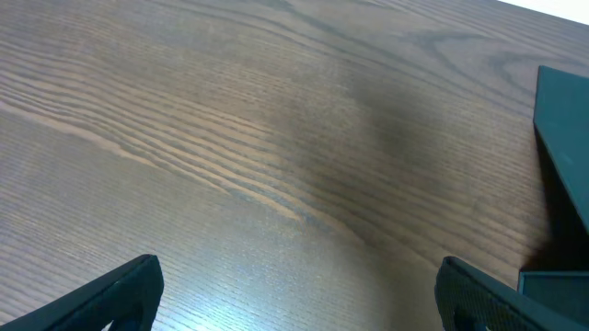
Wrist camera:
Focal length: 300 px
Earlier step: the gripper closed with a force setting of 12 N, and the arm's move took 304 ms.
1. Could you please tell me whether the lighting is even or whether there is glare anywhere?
Uneven, with some glare near the bottom.
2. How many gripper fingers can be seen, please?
Two gripper fingers can be seen.
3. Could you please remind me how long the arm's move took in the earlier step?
The arm's move took 304 ms.
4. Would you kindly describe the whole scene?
A brown surface with wavy wood grain fills most of the view. A dark teal object with flat panels and a shadowed gap sits at the right edge, and dark gripper fingers reach in from the two bottom corners. A small patch of white shows at the top right.
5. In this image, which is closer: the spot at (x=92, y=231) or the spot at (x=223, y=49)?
spot at (x=92, y=231)
